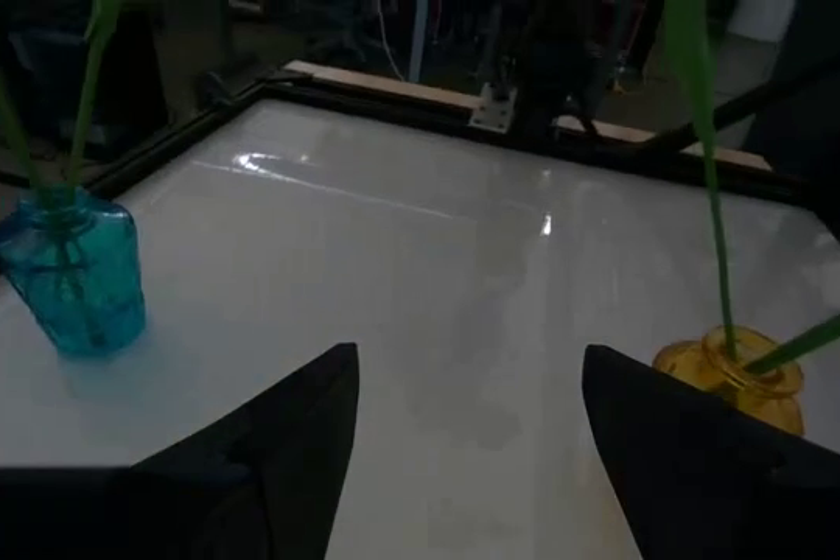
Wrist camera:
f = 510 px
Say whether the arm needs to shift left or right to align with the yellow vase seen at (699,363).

right

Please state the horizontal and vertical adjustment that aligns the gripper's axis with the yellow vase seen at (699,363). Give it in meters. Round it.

right: 0.13m and down: 0.07m

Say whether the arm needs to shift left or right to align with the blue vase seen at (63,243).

left

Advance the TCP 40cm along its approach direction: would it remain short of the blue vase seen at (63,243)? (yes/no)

no

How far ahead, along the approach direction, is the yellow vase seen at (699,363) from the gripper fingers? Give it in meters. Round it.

roughly 0.13m

